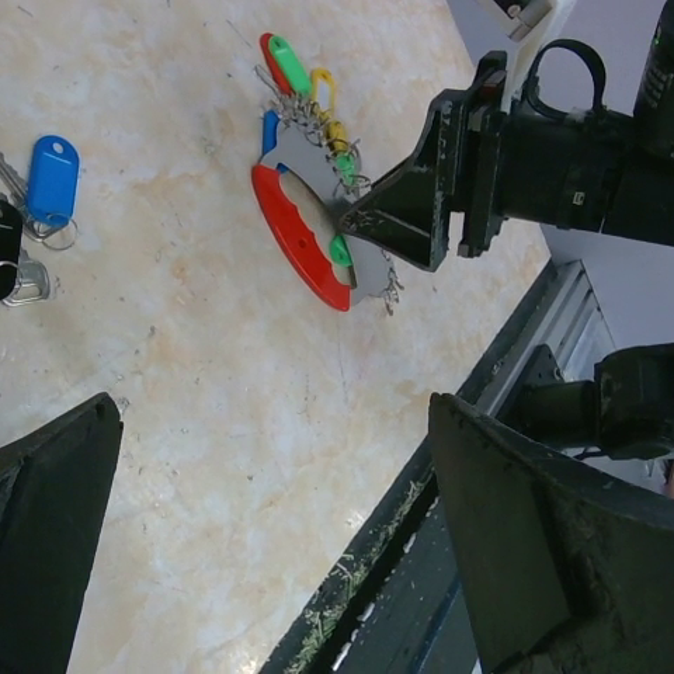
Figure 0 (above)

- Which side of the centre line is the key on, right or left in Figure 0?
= left
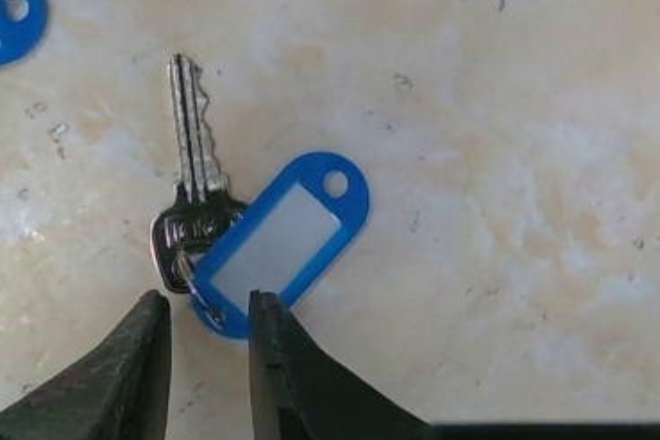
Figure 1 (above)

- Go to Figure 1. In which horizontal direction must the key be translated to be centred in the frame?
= right
